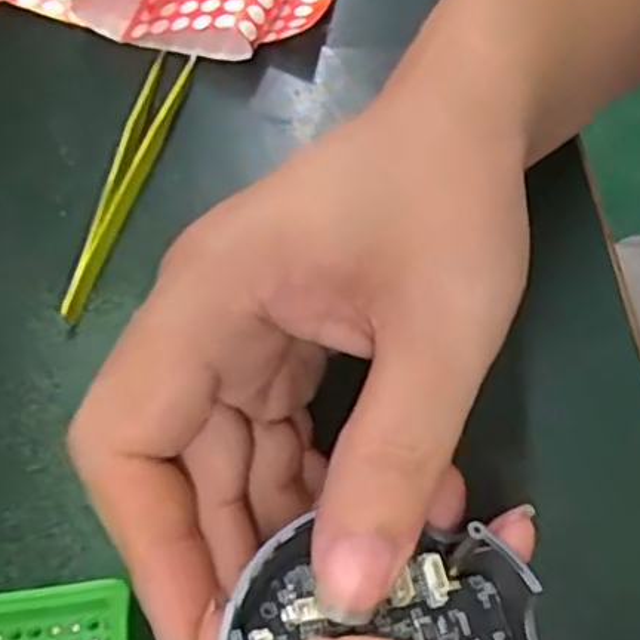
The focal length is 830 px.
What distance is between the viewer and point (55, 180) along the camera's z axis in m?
0.309

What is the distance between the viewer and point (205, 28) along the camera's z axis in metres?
0.326

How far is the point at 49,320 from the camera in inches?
11.20

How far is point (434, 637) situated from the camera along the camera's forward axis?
7.07 inches

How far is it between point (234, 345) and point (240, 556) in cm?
5.1

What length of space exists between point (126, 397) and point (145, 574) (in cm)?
3.7

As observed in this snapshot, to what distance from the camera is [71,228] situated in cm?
30.1

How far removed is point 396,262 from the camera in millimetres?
181

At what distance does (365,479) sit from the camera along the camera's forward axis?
0.171 metres

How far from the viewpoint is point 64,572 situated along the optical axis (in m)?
0.245

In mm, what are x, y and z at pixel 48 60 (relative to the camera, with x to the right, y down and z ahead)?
(-105, -103, 343)

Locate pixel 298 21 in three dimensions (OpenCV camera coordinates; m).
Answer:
(-0.008, -0.124, 0.346)

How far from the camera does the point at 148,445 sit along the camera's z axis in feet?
0.586

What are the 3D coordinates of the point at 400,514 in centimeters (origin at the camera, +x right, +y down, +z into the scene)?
(1.7, 4.0, 17.2)

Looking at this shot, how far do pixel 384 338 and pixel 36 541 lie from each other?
5.03 inches
